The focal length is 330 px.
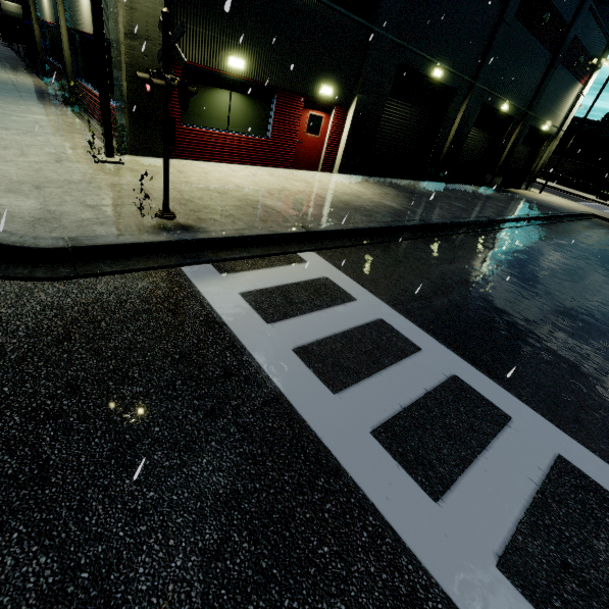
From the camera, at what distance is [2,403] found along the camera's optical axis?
2832mm

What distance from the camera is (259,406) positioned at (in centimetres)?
337

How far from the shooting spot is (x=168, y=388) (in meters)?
3.32

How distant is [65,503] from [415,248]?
8520mm

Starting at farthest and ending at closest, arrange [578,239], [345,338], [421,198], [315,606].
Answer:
[578,239] > [421,198] > [345,338] > [315,606]

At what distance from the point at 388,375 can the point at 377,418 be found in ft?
2.51

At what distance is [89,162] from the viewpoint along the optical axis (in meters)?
7.74

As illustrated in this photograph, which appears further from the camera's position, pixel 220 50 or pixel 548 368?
pixel 220 50

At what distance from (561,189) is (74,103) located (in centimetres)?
5304

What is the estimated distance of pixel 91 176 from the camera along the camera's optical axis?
700cm

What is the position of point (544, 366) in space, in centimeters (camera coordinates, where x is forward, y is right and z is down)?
(524, 392, 102)

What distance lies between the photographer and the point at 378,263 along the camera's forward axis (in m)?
7.31

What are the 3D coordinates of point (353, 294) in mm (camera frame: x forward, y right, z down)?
(5840, 886, -184)

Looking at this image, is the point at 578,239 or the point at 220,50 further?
the point at 578,239

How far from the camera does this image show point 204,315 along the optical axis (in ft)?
14.5

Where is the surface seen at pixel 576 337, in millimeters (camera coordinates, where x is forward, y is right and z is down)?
(6443, 5495, 657)

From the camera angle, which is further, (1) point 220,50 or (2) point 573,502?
(1) point 220,50

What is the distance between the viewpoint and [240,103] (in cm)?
1032

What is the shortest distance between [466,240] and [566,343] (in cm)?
547

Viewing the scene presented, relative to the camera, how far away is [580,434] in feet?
13.4

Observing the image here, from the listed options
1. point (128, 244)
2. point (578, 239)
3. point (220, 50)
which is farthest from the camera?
point (578, 239)

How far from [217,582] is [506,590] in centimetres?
216

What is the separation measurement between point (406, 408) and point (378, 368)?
648mm
